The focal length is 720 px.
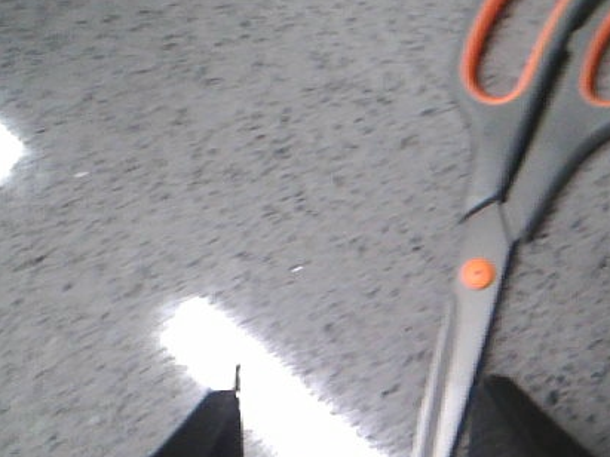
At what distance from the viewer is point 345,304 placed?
0.239m

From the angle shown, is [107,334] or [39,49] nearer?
[107,334]

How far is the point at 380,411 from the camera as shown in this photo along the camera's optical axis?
22.6 centimetres

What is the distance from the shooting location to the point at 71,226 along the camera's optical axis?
28.1 centimetres

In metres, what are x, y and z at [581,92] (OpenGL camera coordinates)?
(0.086, 0.042, -0.223)

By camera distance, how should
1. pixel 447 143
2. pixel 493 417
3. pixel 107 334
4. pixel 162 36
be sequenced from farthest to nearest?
pixel 162 36
pixel 107 334
pixel 447 143
pixel 493 417

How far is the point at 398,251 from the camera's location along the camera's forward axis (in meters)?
0.238

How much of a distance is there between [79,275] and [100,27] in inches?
4.05

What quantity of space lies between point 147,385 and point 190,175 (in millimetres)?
76

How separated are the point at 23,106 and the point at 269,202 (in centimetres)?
11.8

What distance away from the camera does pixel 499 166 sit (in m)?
0.226

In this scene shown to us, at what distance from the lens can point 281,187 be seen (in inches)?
10.15

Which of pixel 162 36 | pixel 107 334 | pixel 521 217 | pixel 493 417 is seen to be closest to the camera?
pixel 493 417

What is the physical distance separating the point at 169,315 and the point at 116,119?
0.270 ft

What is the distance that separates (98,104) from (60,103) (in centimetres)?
1.8

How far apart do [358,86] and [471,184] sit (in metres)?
0.058

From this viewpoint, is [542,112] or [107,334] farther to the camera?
[107,334]

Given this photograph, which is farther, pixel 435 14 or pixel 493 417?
pixel 435 14

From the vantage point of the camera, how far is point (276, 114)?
0.874 feet

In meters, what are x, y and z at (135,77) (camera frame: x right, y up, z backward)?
(-0.066, 0.059, -0.291)

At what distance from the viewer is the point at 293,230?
0.827 ft

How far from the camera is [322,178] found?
0.254m

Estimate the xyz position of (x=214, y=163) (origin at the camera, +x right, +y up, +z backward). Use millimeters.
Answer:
(-33, 24, -269)
